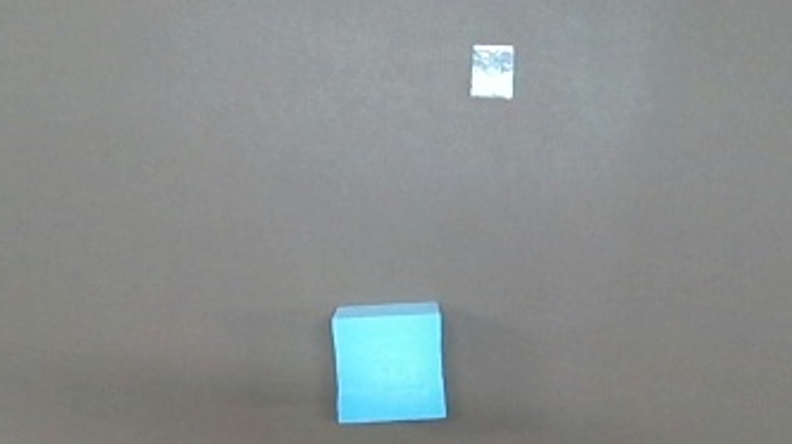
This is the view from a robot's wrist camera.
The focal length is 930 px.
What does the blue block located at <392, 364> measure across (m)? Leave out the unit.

0.062

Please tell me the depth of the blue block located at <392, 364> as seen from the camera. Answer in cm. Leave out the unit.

52.1

